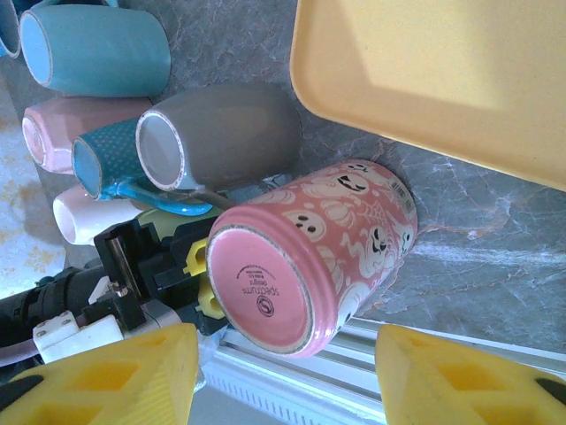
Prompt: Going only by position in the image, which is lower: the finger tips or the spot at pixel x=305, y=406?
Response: the spot at pixel x=305, y=406

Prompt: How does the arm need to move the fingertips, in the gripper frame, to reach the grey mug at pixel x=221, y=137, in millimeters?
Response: 43 left, 16 up, 154 forward

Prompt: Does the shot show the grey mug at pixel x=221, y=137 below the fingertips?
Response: no

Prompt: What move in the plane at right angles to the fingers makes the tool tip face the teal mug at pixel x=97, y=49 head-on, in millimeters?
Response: 162 left, 68 up

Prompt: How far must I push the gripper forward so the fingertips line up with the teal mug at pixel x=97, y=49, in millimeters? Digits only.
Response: 254

